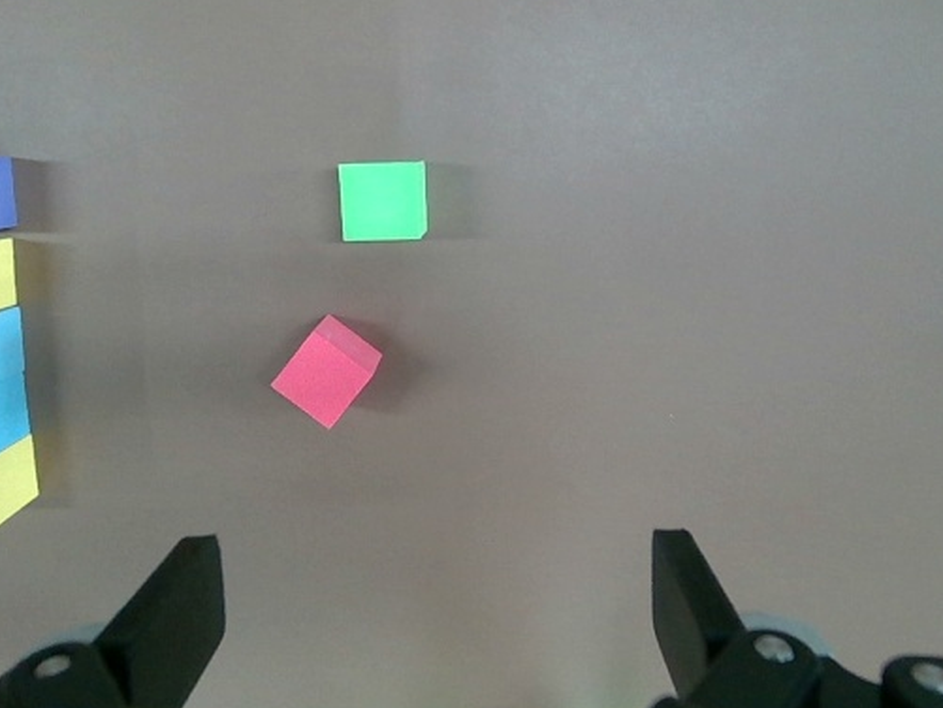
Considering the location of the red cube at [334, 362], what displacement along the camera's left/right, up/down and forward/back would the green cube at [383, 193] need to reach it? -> 4.2 cm left, 13.3 cm down, 2.0 cm forward
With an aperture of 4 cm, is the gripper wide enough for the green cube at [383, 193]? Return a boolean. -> false
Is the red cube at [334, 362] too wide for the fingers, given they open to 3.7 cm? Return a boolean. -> true
